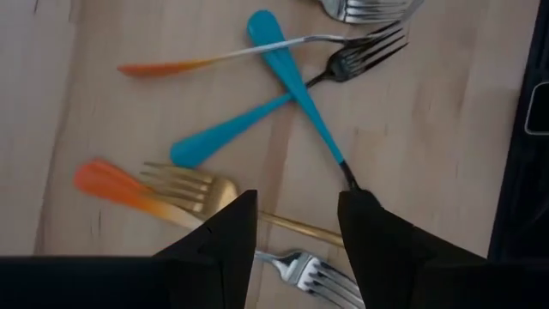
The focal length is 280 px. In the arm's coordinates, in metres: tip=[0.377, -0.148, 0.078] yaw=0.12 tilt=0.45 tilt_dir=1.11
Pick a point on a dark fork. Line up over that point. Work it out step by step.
Dark fork: at (357, 57)
Where the gripper would land: (260, 188)
Gap right in the picture ~ 0.070 m
Gap up in the picture ~ 0.093 m
Picture right, in the arm's axes = (cos(yaw), sin(yaw)) = (cos(0.12), sin(0.12)) = (0.993, 0.120)
Picture up, in the arm's axes = (-sin(yaw), cos(yaw)) = (-0.120, 0.993)
Move = gap right * picture right + gap up * picture up = 0.070 * (0.993, 0.120) + 0.093 * (-0.120, 0.993) = (0.058, 0.101) m
Target = tip + move = (0.377, -0.148) + (0.058, 0.101) = (0.435, -0.047) m
Length of the move = sqrt(0.058**2 + 0.101**2) = 0.116 m
Lined up before the move (within 0.02 m)? 0.116 >= 0.02, so no
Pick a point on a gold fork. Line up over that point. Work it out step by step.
Gold fork: at (191, 189)
Where the gripper would land: (260, 188)
Gap right in the picture ~ -0.045 m
Gap up in the picture ~ 0.000 m
Picture right, in the arm's axes = (cos(yaw), sin(yaw)) = (cos(0.12), sin(0.12)) = (0.993, 0.120)
Picture up, in the arm's axes = (-sin(yaw), cos(yaw)) = (-0.120, 0.993)
Move = gap right * picture right + gap up * picture up = -0.045 * (0.993, 0.120) + 0.000 * (-0.120, 0.993) = (-0.045, -0.005) m
Target = tip + move = (0.377, -0.148) + (-0.045, -0.005) = (0.332, -0.153) m
Length of the move = sqrt((-0.045)**2 + (-0.005)**2) = 0.045 m
Lined up before the move (within 0.02 m)? 0.045 >= 0.02, so no
